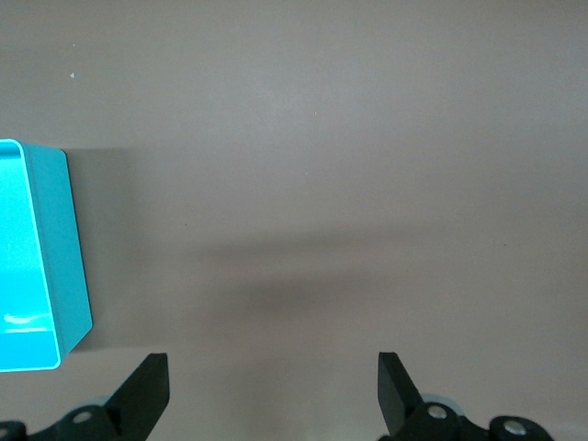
Looking through the camera, the turquoise bin at pixel x=79, y=276 is about 56.3 cm away.
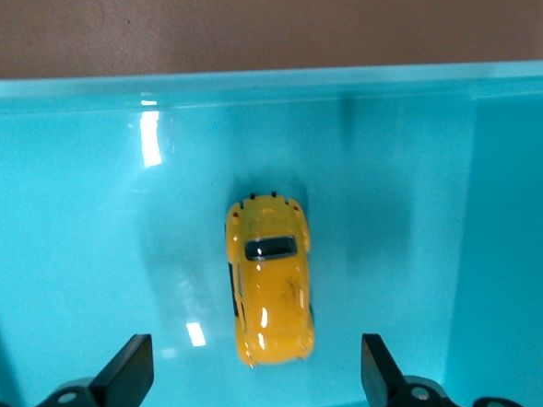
Looking through the camera, the bin at pixel x=93, y=213 is about 19.0 cm away.
